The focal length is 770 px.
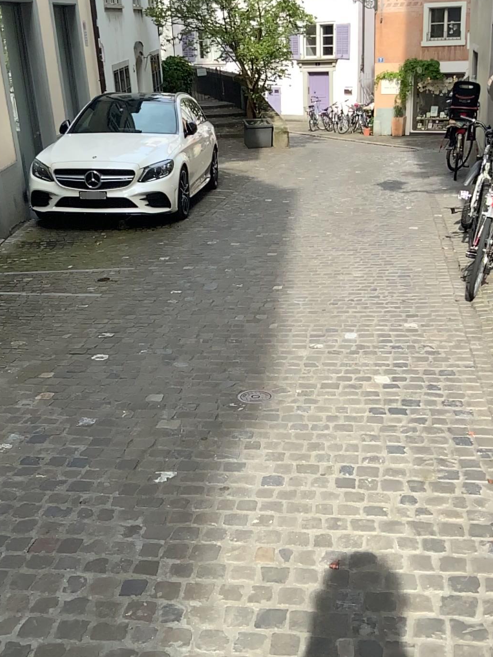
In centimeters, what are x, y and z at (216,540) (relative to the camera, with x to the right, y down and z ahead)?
(-10, 74, 268)

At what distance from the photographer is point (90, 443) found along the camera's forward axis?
3.44 m

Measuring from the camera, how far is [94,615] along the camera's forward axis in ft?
7.64

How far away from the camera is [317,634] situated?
7.29 ft

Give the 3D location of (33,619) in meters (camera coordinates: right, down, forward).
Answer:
(-0.64, 0.87, 2.32)

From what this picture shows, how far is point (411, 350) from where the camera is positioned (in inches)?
174

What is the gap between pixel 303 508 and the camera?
287cm

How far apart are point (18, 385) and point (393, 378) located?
1996 mm

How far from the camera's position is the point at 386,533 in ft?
8.81

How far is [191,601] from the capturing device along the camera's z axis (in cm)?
237

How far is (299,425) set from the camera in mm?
3551

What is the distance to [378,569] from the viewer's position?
8.18 feet

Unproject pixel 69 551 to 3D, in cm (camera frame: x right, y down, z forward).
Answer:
(-61, 76, 265)
